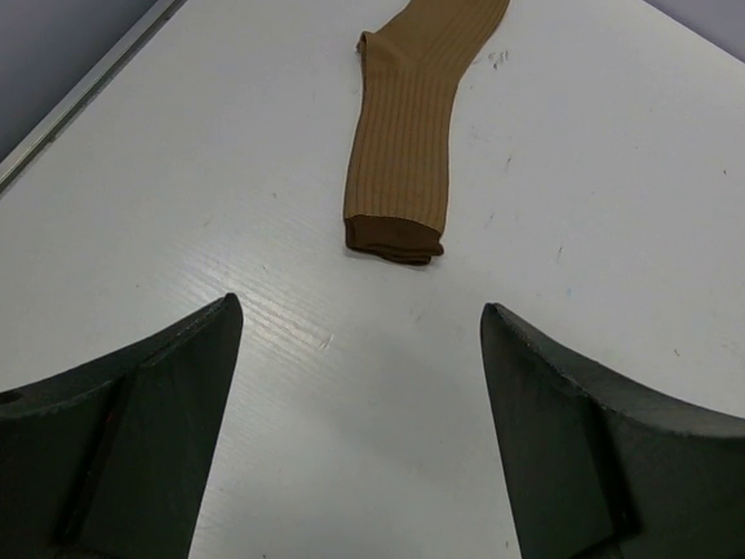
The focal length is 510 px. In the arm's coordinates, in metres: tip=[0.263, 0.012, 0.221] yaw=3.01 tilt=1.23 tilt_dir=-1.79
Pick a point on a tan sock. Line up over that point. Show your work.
Tan sock: pixel (415, 61)
Going straight down, the gripper lands at: (298, 378)
Offset right in the picture ≈ 0.079 m
Offset up in the picture ≈ 0.265 m
Picture right, in the arm's axes = (cos(yaw), sin(yaw)) = (cos(3.01), sin(3.01)) = (-0.991, 0.131)
Picture up, in the arm's axes = (-sin(yaw), cos(yaw)) = (-0.131, -0.991)
Move = offset right * picture right + offset up * picture up = 0.079 * (-0.991, 0.131) + 0.265 * (-0.131, -0.991) = (-0.113, -0.252) m
Target = tip + move = (0.263, 0.012) + (-0.113, -0.252) = (0.150, -0.240) m
Length of the move = sqrt((-0.113)^2 + (-0.252)^2) = 0.276 m
Lined up before moving (within 0.02 m)? 0.276 >= 0.02, so no
